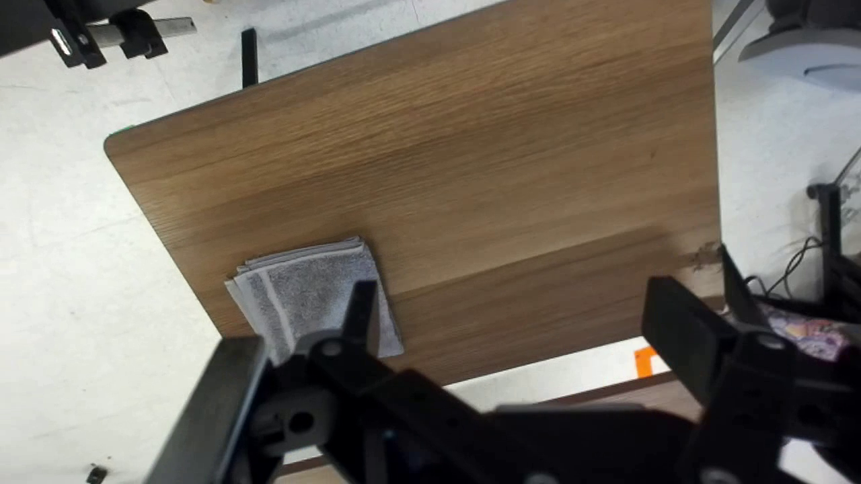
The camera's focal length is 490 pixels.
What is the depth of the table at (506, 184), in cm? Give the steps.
Physical span ≈ 61.6 cm
Edge pixels: (179, 268), (714, 132)
Span in pixels = √((714 - 179)² + (268 - 132)²) = 552 px
Depth = focal length × physical span / span in pixels = 490 × 61.6 / 552 = 54.7 cm
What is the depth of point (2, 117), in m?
1.141
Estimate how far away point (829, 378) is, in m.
0.107
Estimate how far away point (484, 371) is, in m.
0.664
